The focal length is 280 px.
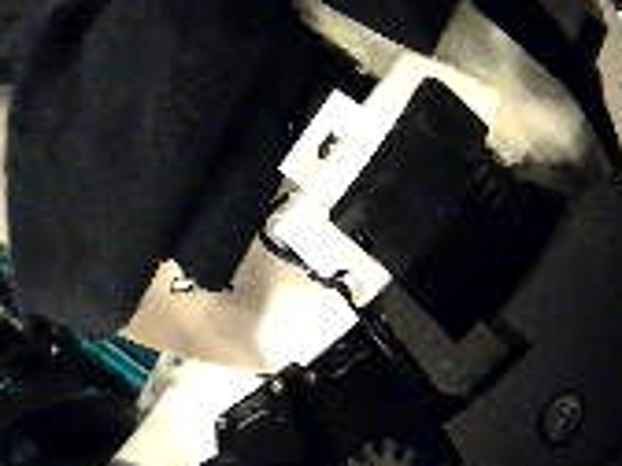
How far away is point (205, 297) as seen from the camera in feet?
0.614

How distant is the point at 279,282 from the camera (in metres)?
0.183

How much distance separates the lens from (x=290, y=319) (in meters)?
0.188

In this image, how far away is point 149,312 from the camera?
192mm

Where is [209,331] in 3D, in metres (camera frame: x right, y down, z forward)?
(-0.071, 0.075, 0.193)

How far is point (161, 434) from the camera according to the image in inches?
7.67

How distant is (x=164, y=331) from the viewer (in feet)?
0.642

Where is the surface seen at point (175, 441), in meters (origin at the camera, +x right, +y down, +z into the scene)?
(-0.101, 0.193, 0.196)

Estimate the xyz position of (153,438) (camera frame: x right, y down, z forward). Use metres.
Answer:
(-0.120, 0.190, 0.188)

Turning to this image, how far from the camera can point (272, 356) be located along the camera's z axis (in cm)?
19.5

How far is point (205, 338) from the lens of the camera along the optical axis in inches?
7.68

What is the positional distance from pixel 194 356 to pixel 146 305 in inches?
2.28

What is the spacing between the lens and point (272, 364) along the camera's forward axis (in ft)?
0.645
